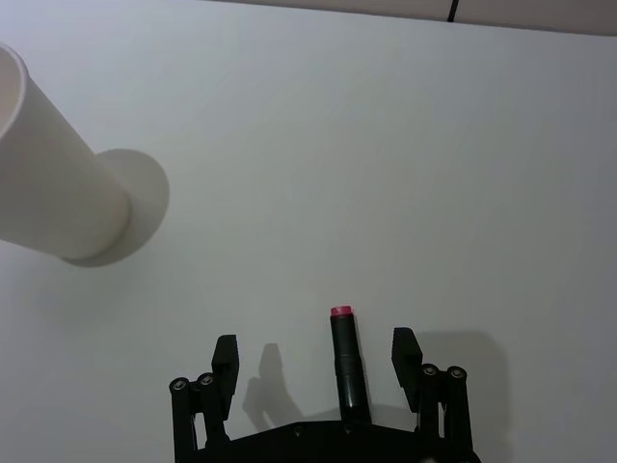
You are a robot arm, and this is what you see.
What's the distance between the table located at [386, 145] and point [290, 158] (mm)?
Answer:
Close to 73 millimeters.
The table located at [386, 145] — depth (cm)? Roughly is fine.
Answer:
It's about 29 centimeters away.
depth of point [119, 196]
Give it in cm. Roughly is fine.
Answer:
I'd say 26 centimeters.
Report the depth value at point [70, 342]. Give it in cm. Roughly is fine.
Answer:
25 centimeters, roughly.
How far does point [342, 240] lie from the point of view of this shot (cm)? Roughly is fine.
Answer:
The camera is 26 centimeters from point [342, 240].
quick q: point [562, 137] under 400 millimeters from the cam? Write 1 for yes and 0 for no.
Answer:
1
